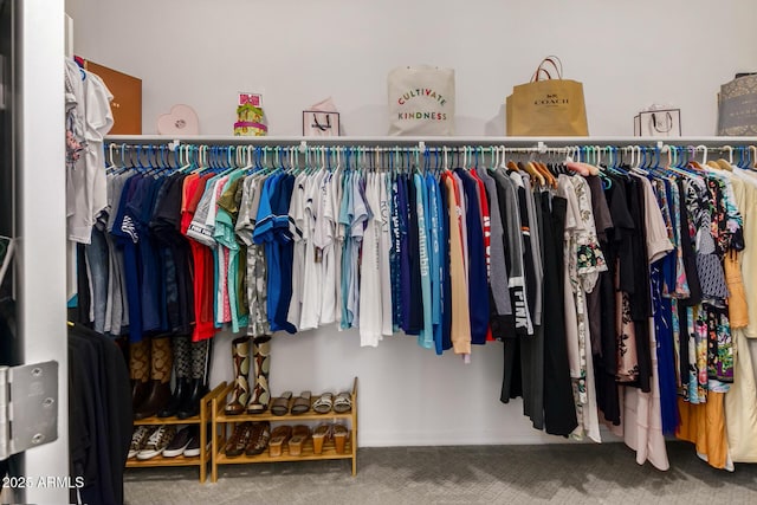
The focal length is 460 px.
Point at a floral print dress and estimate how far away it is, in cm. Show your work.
Pixel: (582, 284)
Endpoints: (577, 177), (591, 438)
Apparent span = √((591 - 577)² + (438 - 177)²) = 261 px
Physical span ≈ 110.6 cm
Depth = focal length · physical span / apparent span = 460 · 110.6 / 261 = 194.9 cm
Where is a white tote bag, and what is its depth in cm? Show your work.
Pixel: (421, 101)
Endpoints: (420, 65), (422, 135)
Apparent span = √((422 - 420)² + (135 - 65)²) = 70 px
Physical span ≈ 32.9 cm
Depth = focal length · physical span / apparent span = 460 · 32.9 / 70 = 216.2 cm
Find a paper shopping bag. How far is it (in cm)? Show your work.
Pixel: (547, 107)
Endpoints: (505, 109), (584, 103)
Apparent span = √((584 - 505)² + (109 - 103)²) = 79 px
Physical span ≈ 37.8 cm
Depth = focal length · physical span / apparent span = 460 · 37.8 / 79 = 220.1 cm
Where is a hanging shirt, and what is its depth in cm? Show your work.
Pixel: (457, 271)
Endpoints: (447, 172), (461, 354)
Apparent span = √((461 - 447)² + (354 - 172)²) = 183 px
Physical span ≈ 74.7 cm
Depth = focal length · physical span / apparent span = 460 · 74.7 / 183 = 187.8 cm
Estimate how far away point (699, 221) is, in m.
1.982
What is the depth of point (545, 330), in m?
1.937
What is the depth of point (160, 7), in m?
2.482
